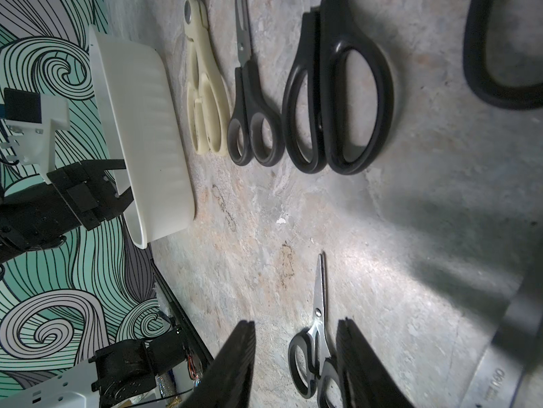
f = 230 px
Find the distance between pixel 325,89 and pixel 295,346. In meters, please. Close to 0.173 metres.
What's the camera's distance to pixel 67,182? In meters, please. 0.275 metres from the camera.
Measure the straight-line distance from pixel 93,149 to pixel 24,68. In meters, please. Roughly 0.176 metres.
